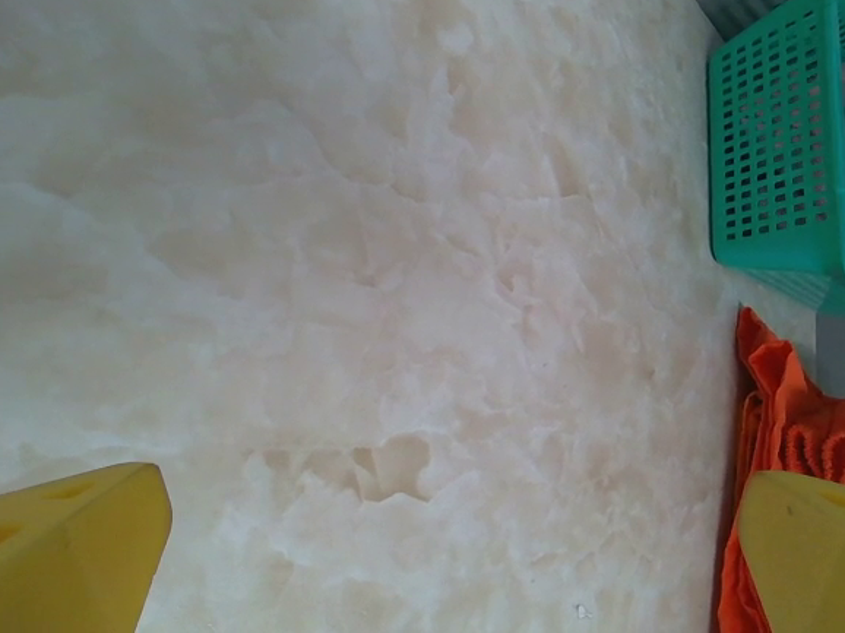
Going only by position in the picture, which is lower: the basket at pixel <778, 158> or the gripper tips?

The gripper tips.

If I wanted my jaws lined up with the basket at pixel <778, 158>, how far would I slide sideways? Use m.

Right 0.245 meters.

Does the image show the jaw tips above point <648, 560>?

Yes.

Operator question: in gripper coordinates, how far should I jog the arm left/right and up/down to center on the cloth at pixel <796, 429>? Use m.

Right 0.264 meters, then down 0.219 meters.

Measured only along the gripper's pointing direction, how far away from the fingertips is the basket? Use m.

About 0.362 meters.

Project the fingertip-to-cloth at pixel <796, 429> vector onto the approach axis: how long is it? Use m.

About 0.279 meters.

